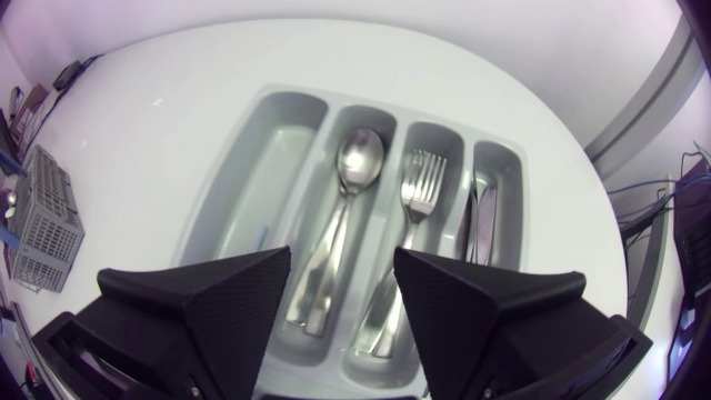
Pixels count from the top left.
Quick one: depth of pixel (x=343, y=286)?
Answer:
Roughly 8.0 inches.
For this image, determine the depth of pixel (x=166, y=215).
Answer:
Roughly 9.5 inches.
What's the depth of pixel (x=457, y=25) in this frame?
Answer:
Roughly 15.0 inches.
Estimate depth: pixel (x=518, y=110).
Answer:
Roughly 12.2 inches.
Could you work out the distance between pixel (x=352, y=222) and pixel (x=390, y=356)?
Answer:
Roughly 5.0 inches.
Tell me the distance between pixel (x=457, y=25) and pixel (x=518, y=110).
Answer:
Roughly 8.5 inches.
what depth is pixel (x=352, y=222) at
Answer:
Roughly 9.2 inches.
